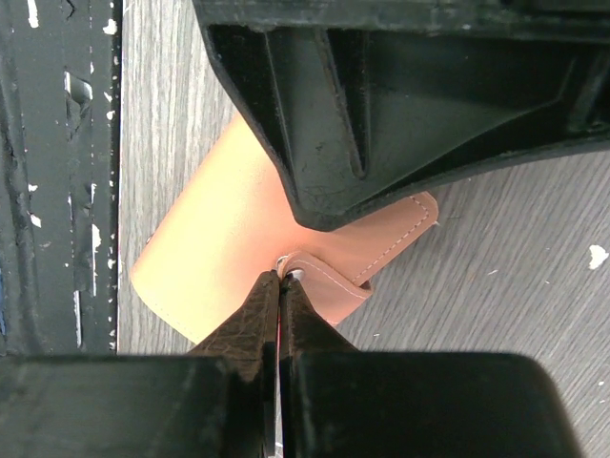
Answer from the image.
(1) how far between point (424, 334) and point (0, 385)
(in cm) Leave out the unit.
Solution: 17.7
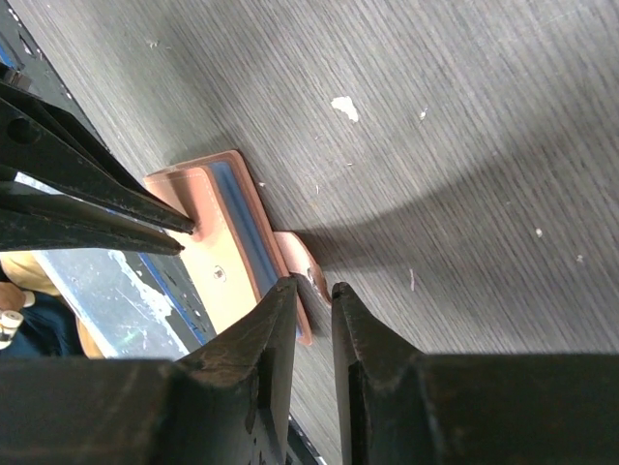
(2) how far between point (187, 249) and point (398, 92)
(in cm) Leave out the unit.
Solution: 13.6
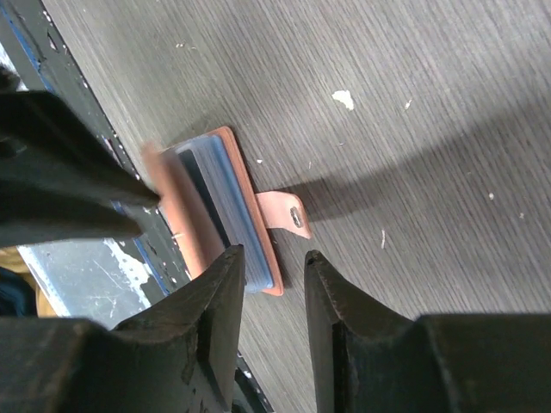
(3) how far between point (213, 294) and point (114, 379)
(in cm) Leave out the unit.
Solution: 5.5
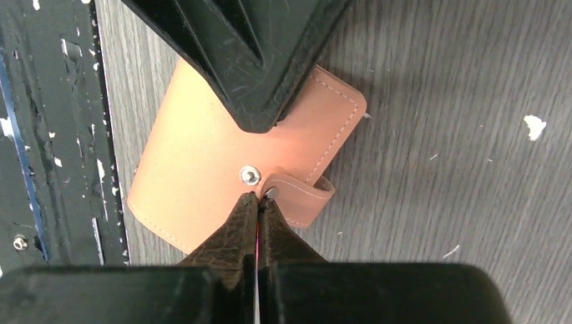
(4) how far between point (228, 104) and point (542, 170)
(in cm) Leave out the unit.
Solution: 12.7
